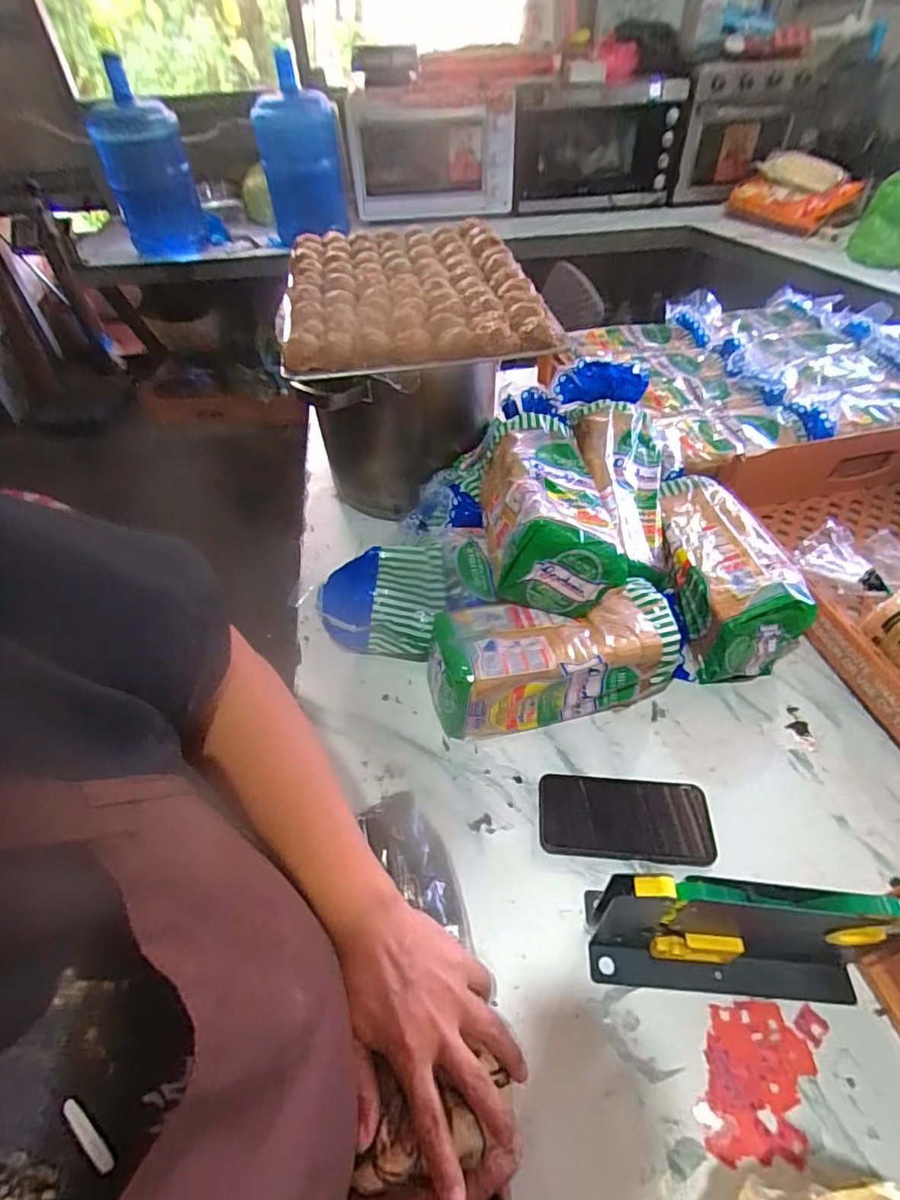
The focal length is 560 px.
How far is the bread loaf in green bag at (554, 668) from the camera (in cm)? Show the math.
Opposite edges: (428, 684), (682, 638)
True size ≈ 29.7 cm
Apparent size = √((682 - 428)² + (684 - 638)²) = 258 px
Depth = focal length · true size / apparent size = 560 · 29.7 / 258 = 64.5 cm
